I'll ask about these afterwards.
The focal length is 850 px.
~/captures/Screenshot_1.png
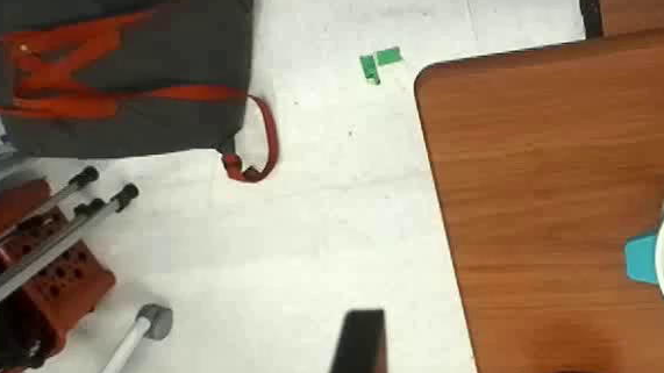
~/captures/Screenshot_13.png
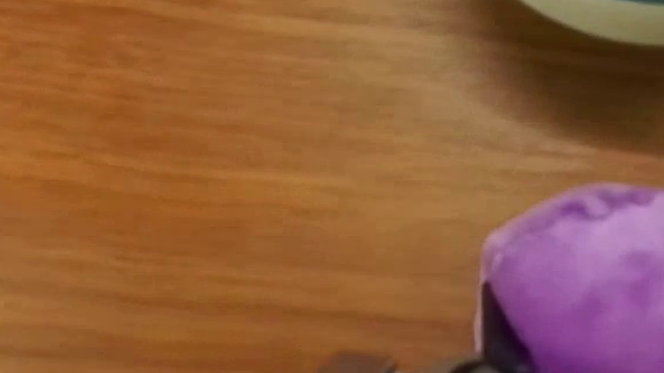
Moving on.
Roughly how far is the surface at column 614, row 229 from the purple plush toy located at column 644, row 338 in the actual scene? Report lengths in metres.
0.02 meters.
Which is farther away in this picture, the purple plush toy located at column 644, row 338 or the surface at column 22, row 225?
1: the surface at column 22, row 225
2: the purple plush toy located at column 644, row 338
1
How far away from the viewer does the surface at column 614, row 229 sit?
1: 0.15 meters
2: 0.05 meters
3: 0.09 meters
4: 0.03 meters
1
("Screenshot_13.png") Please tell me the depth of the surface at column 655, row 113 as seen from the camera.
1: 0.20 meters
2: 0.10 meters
1
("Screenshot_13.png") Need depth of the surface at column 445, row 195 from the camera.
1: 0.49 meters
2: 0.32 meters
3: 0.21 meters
3
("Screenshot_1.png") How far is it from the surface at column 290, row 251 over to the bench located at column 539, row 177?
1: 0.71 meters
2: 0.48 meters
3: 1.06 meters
3
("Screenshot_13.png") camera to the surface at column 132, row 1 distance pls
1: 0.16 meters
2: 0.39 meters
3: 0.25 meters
3
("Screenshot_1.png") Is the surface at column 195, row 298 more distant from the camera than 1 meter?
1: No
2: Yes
2
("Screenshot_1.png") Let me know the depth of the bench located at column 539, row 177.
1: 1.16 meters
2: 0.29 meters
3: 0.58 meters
3
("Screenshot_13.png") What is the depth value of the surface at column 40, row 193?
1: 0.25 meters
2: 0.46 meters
1
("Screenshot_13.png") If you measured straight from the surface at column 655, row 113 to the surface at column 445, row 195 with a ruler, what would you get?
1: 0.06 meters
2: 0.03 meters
1
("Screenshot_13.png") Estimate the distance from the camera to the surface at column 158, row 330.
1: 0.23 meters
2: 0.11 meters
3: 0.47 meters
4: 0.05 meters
1
